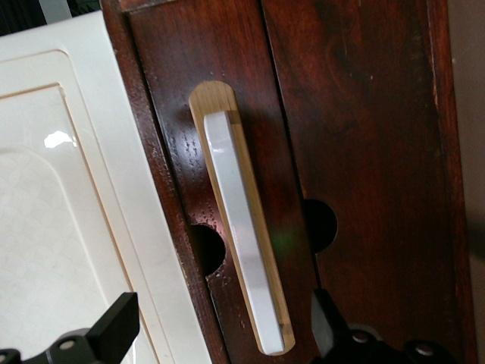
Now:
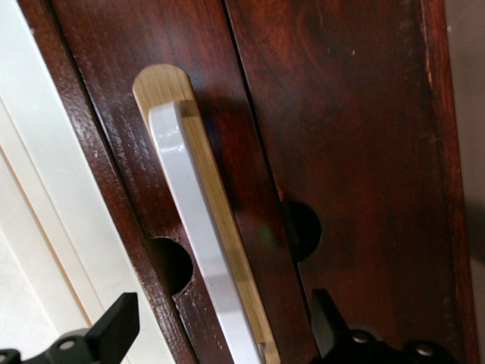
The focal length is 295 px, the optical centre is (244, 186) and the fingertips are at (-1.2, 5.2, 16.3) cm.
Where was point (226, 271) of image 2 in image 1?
[258, 253]
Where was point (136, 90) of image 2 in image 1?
[191, 100]
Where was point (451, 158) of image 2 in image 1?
[453, 170]
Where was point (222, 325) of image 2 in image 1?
[250, 301]
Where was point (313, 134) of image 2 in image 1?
[334, 143]
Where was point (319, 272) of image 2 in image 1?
[334, 263]
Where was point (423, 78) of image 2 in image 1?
[431, 101]
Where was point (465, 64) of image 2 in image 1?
[468, 91]
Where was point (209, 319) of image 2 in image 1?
[235, 299]
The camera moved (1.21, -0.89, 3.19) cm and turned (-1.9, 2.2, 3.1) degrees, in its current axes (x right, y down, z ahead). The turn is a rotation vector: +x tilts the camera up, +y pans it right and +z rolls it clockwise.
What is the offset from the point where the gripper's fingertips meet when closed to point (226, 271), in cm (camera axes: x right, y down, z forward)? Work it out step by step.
In image 1: (258, 253)
Lens distortion: small
Corrected for the turn = (258, 253) rotated by (1.9, -2.2, -3.1) degrees = (250, 242)
Parallax in y = 242 - 271 = -29 px
Pixels from centre = 242 - 186 = 56 px
Depth = (focal length * move down - pixels from centre * move ahead) / parallax = (295 * (-0.89) - 56 * 3.19) / (-29) = (-262.55 - 178.64) / (-29) = -441.19 / (-29) = 15.2 cm
Right of the camera = (x - centre x) * depth / focal length = (226 - 244) * 15.2 / 295 = -0.9 cm
Down from the camera = (y - centre y) * depth / focal length = (271 - 186) * 15.2 / 295 = 4.4 cm
From the fingertips = (right, down, depth) - fingertips = (-0.9, 4.4, 15.2) - (-1.2, 5.2, 16.3) = (0.3, -0.8, -1.1) cm
Would closing now pinch that exact spot? maybe
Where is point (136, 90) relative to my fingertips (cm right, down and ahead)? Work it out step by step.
In image 1: (191, 100)
Lens distortion: small
Corrected for the turn = (191, 100) rotated by (1.9, -2.2, -3.1) degrees = (174, 92)
Parallax in x = 174 - 136 = 38 px
Pixels from centre = 174 - 244 = -70 px
Depth = (focal length * move right - pixels from centre * move ahead) / parallax = (295 * 1.21 - (-70) * 3.19) / 38 = (356.95 - (-223.3)) / 38 = 580.25 / 38 = 15.3 cm
Right of the camera = (x - centre x) * depth / focal length = (136 - 244) * 15.3 / 295 = -5.6 cm
Down from the camera = (y - centre y) * depth / focal length = (90 - 186) * 15.3 / 295 = -5.0 cm
From the fingertips = (right, down, depth) - fingertips = (-5.6, -5.0, 15.3) - (-1.2, 5.2, 16.3) = (-4.4, -10.2, -1.0) cm
Would closing now pinch that exact spot? no
